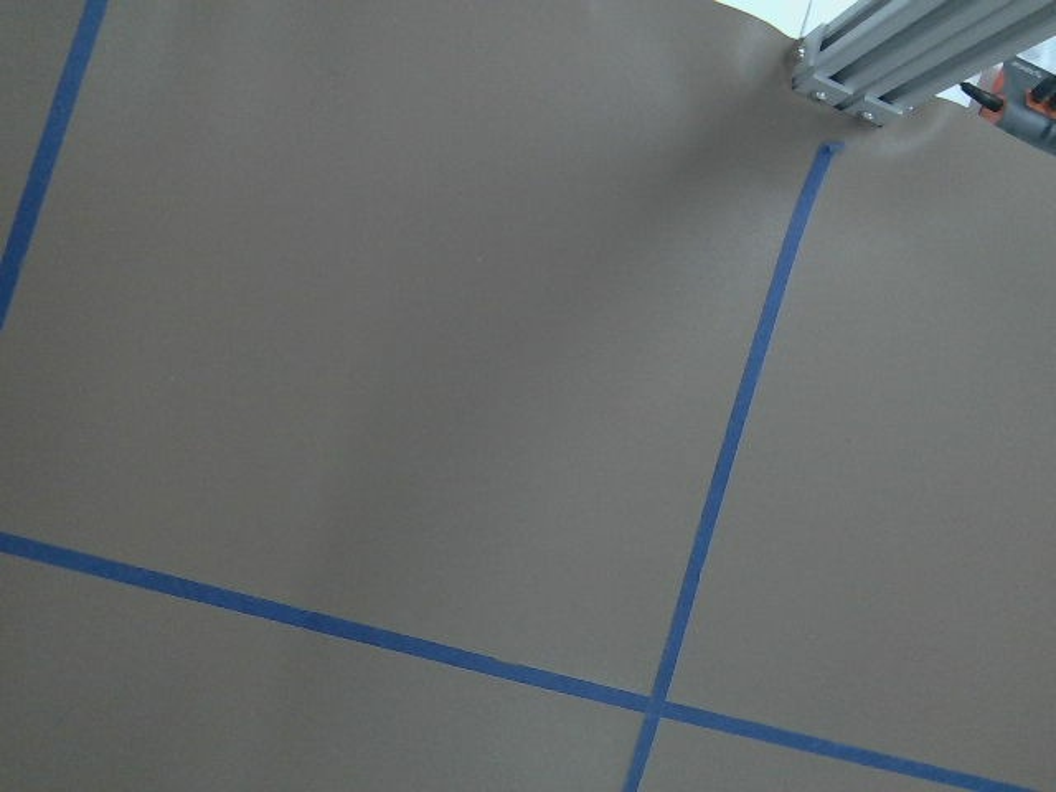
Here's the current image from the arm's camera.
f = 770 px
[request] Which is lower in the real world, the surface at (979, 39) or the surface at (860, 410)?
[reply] surface at (860, 410)
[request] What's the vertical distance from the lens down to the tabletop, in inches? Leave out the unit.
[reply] 16.8
